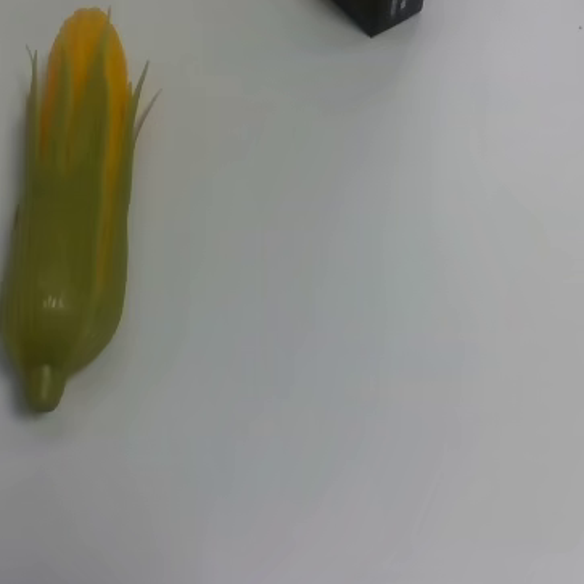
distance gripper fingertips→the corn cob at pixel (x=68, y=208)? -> That's about 27.3 cm.
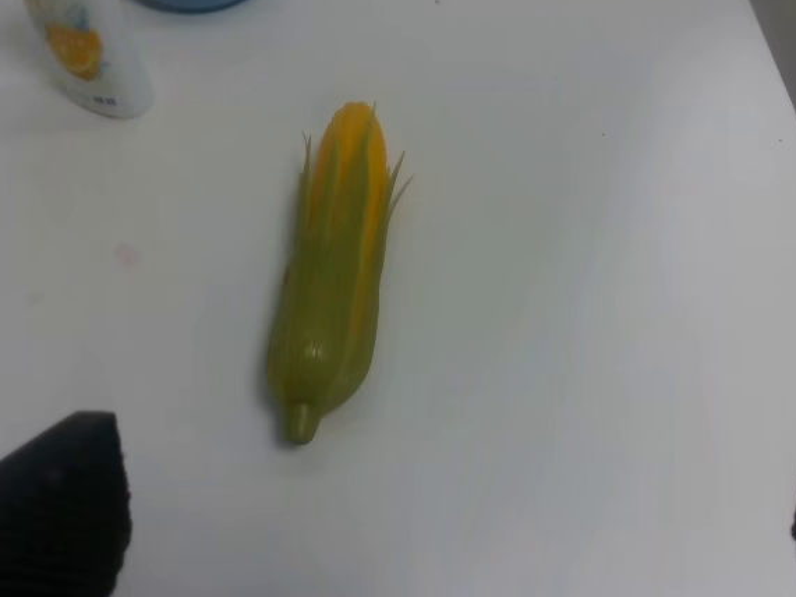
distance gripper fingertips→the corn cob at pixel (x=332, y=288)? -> That's about 26.7 cm.
